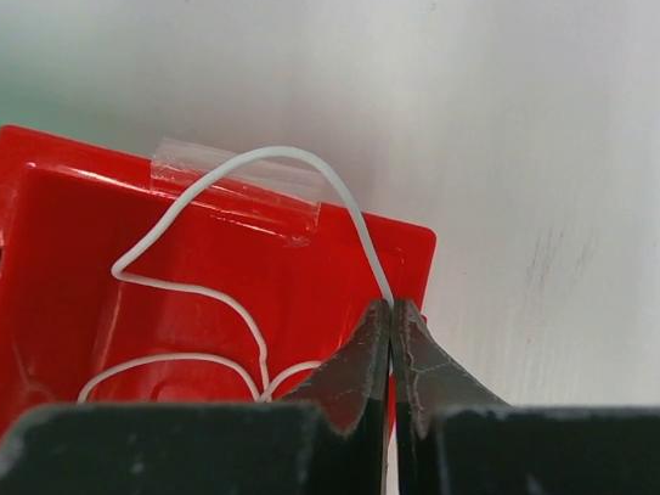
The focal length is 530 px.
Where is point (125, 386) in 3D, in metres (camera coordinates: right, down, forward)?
(-0.080, 0.055, 0.220)

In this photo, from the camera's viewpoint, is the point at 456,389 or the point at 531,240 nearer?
the point at 456,389

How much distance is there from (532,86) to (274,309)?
151 millimetres

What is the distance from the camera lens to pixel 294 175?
0.220 meters

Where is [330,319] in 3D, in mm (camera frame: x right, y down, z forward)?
(1, 30, 224)

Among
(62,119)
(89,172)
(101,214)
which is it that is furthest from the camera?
(62,119)

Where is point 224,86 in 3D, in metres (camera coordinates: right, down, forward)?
(-0.042, -0.066, 0.222)

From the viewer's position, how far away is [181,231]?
0.218 meters

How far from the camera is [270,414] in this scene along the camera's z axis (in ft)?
0.114

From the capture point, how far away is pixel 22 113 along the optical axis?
0.218 metres

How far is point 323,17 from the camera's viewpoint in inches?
8.75

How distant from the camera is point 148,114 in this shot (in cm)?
22.1

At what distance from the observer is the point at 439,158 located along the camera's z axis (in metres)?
0.228

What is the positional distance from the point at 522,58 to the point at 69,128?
0.192 m

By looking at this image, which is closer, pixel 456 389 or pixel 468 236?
pixel 456 389

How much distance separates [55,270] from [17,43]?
0.339 feet

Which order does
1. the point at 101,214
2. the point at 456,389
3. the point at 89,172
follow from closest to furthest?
the point at 456,389
the point at 89,172
the point at 101,214

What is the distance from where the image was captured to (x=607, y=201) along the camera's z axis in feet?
0.764

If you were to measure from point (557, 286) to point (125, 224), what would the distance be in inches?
7.26

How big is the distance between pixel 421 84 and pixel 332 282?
0.308 ft

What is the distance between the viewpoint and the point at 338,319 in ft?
0.734
